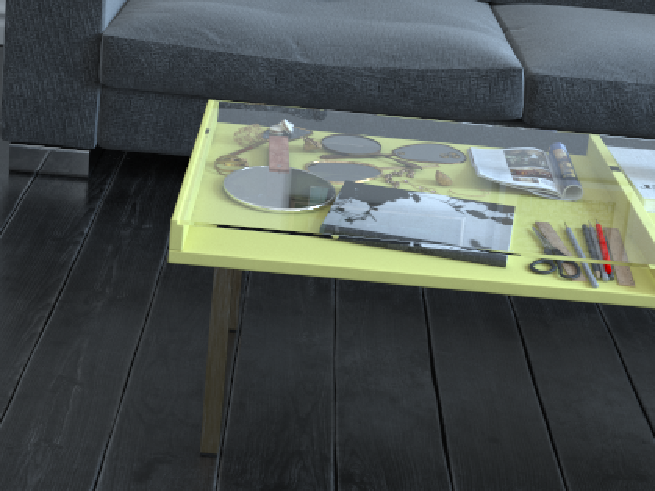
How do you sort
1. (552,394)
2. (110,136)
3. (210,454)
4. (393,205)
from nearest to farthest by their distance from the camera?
(210,454) → (552,394) → (110,136) → (393,205)

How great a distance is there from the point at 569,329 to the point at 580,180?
8.94 meters

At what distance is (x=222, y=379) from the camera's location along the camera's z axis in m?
2.10

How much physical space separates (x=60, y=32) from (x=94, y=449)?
48.0 inches

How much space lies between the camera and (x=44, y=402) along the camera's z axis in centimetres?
224

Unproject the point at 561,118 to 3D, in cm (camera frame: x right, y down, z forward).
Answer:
(52, -28, 308)

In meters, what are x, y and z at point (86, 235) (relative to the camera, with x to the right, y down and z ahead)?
(-0.50, -0.02, 2.90)

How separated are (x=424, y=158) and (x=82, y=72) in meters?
8.68

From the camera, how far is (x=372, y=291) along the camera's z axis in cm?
277

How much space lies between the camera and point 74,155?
3.17 m

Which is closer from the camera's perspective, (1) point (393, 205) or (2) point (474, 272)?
(2) point (474, 272)

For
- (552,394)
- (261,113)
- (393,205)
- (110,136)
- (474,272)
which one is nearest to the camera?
(474,272)

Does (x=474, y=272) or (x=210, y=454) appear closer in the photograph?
(x=474, y=272)

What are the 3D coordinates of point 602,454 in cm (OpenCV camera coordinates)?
(43, 32, 228)

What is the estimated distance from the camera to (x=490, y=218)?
37.0 ft

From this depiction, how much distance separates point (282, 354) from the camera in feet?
8.13

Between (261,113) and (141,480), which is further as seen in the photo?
(261,113)

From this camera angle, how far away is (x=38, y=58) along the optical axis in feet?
10.1

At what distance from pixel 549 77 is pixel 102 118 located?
1.01 meters

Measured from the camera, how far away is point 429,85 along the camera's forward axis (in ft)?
10.0

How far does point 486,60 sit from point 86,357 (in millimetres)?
1188

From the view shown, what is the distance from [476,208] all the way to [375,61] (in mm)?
8323

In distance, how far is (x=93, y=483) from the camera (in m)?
2.05
